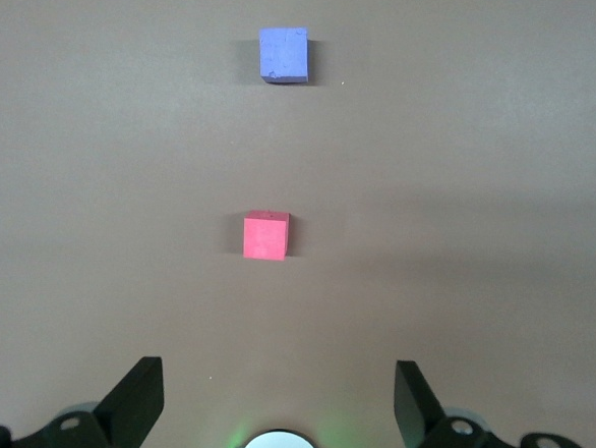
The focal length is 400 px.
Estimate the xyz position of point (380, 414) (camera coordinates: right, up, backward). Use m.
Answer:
(0.148, -0.340, -0.689)

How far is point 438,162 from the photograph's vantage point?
23.26 inches

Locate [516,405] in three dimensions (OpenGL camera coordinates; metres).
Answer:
(0.384, -0.319, -0.673)

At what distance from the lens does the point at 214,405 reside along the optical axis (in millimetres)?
698

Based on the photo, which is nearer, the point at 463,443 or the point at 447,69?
the point at 463,443

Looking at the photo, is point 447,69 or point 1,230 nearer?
point 447,69

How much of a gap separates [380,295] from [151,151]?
42.7cm

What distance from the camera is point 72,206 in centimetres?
62.9

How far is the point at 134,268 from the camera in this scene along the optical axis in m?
0.65

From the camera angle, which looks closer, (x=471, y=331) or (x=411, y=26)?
(x=411, y=26)

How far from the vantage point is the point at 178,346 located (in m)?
0.68

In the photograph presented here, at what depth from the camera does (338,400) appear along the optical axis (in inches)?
27.00

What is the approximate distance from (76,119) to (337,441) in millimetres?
694

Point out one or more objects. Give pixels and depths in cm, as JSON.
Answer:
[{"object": "purple-blue cube", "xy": [283, 55], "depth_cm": 51.2}, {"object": "pinkish-red cube", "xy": [265, 235], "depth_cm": 56.6}]

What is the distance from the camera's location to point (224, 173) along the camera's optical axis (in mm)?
608

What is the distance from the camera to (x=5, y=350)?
691 mm

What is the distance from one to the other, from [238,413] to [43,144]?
1.809 feet

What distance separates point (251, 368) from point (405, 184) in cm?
40.2
